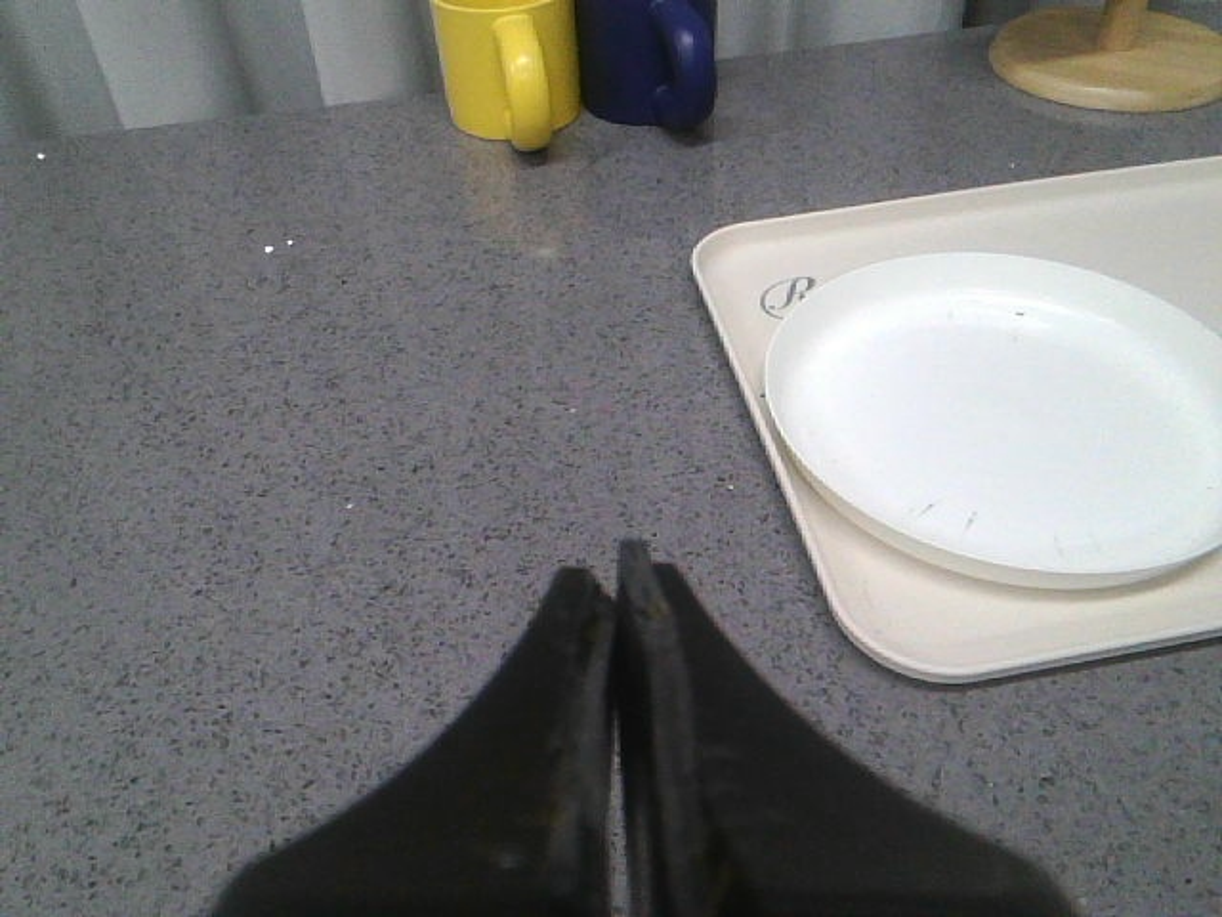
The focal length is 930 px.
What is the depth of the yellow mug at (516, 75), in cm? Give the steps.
True size ≈ 8.2 cm
Endpoints: (443, 75), (577, 75)
Size in pixels = 577 − 443 = 134 px
Distance = focal length × true size ÷ size in pixels = 930 × 8.2 ÷ 134 = 56.9 cm
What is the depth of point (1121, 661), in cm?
29.7
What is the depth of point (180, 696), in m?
0.307
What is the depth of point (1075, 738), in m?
0.280
